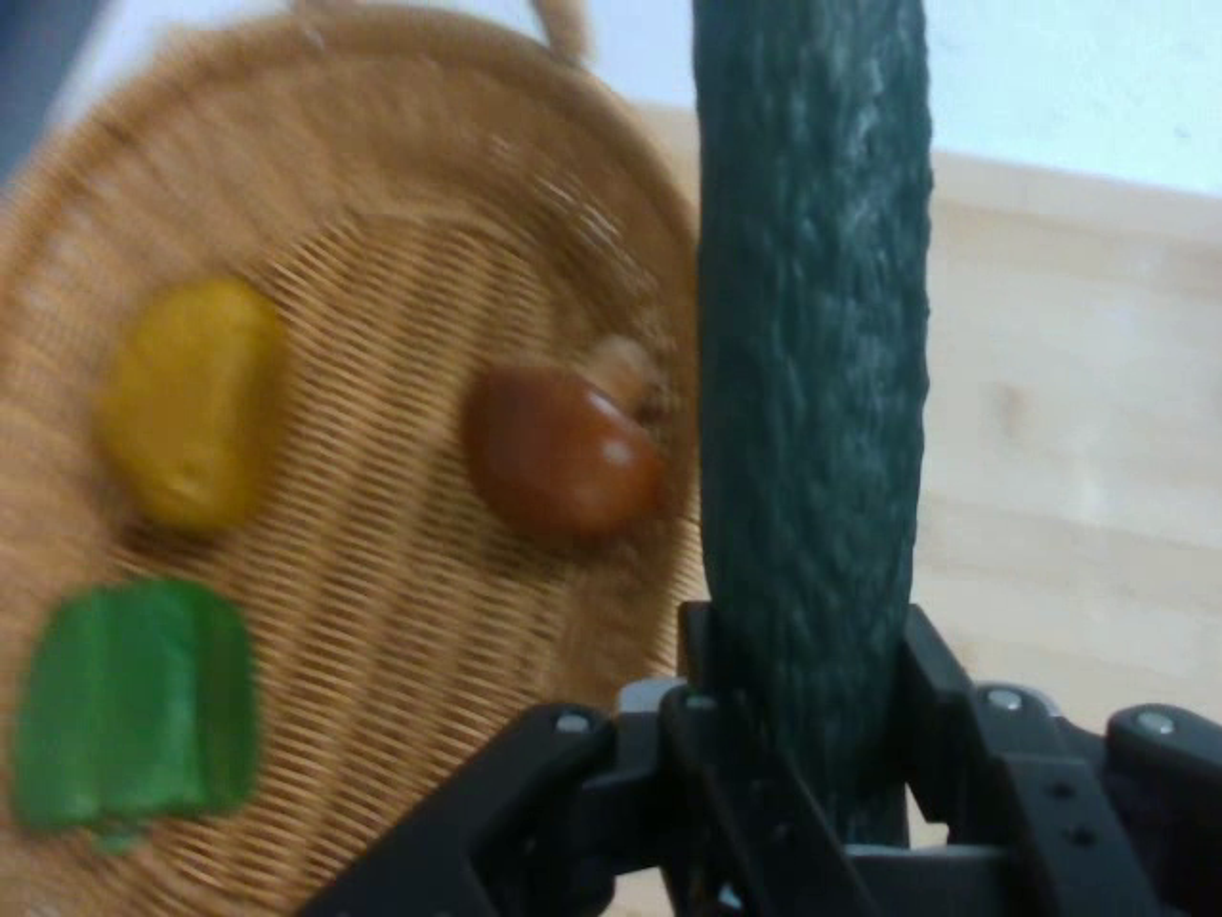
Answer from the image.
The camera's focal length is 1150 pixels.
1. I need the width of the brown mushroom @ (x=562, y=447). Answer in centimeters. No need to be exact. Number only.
6
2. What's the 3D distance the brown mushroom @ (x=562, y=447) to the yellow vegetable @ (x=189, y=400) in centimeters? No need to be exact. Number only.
13
